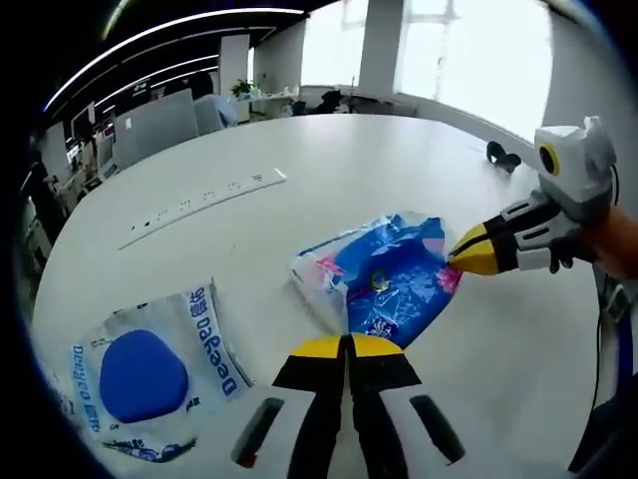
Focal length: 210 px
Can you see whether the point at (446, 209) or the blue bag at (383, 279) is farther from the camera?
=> point at (446, 209)
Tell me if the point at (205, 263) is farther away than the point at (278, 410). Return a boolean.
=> true
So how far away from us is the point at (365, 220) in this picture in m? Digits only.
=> 0.249
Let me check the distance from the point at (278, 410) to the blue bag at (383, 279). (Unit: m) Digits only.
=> 0.116
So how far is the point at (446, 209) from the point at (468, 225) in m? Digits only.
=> 0.043
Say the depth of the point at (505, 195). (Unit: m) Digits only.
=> 0.385
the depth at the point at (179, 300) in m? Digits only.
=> 0.134
